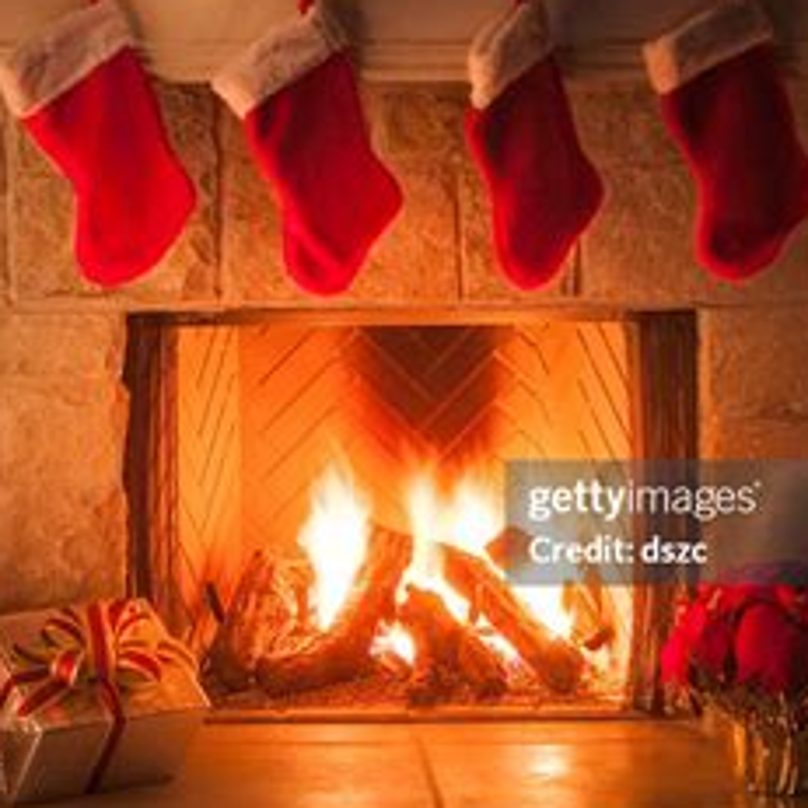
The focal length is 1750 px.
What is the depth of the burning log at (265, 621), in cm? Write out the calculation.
Endpoints: (259, 551), (259, 689)
Real size ~ 25.3 cm
Apparent size = 689 - 551 = 138 px
Distance = focal length * real size / apparent size = 1750 * 25.3 / 138 = 320.8 cm
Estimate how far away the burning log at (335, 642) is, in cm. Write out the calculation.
Endpoints: (405, 533), (277, 694)
Real size ~ 37.4 cm
Apparent size = sqrt((405 - 277)**2 + (694 - 533)**2) = 206 px
Distance = focal length * real size / apparent size = 1750 * 37.4 / 206 = 317.7 cm
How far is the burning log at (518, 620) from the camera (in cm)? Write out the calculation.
Endpoints: (441, 548), (579, 683)
Real size ~ 35.0 cm
Apparent size = sqrt((579 - 441)**2 + (683 - 548)**2) = 193 px
Distance = focal length * real size / apparent size = 1750 * 35.0 / 193 = 317.4 cm
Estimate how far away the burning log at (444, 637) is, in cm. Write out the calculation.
Endpoints: (416, 587), (416, 700)
Real size ~ 20.5 cm
Apparent size = 700 - 587 = 113 px
Distance = focal length * real size / apparent size = 1750 * 20.5 / 113 = 317.5 cm
